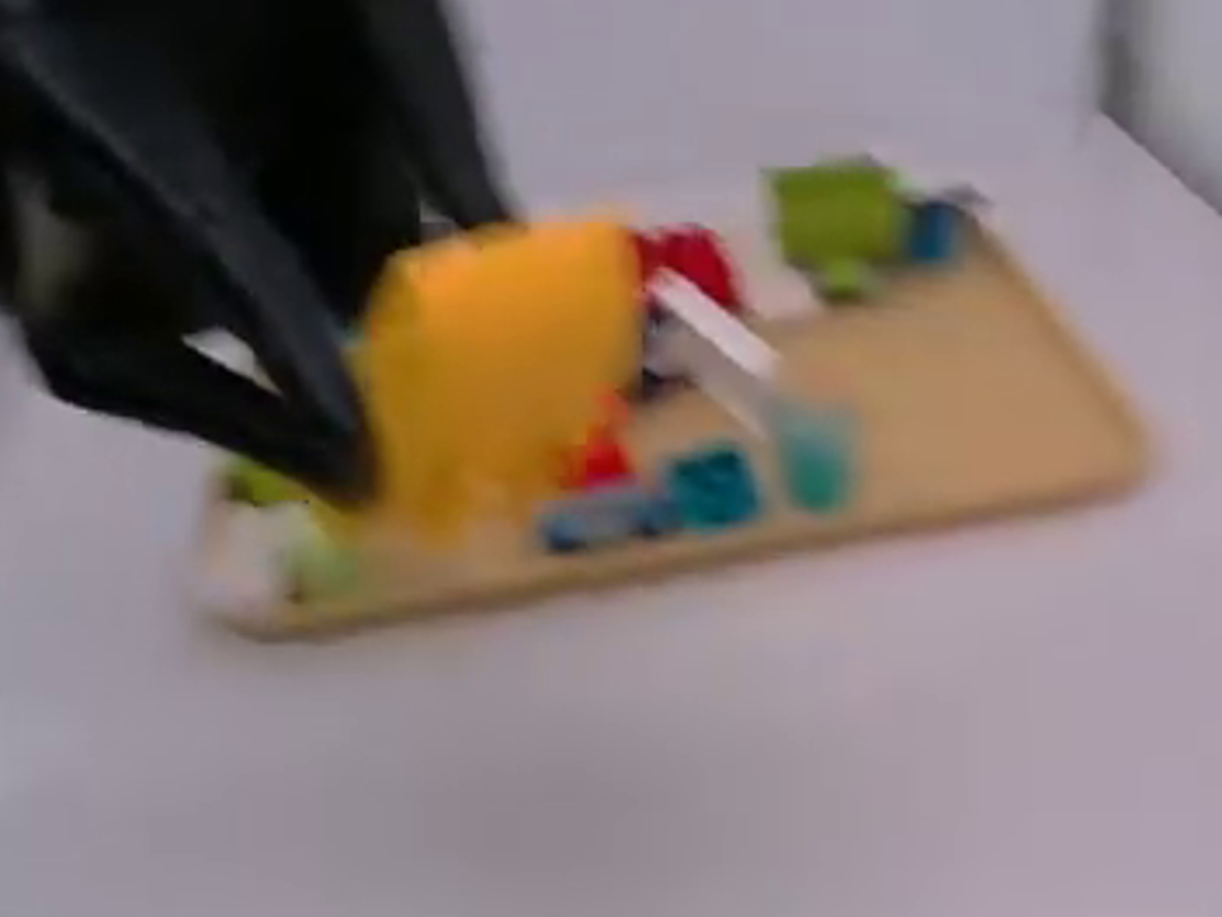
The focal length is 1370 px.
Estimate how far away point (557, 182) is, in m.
0.826
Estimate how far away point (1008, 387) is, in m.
0.604
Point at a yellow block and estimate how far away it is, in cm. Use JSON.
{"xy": [501, 328], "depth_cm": 16.4}
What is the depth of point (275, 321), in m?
0.179
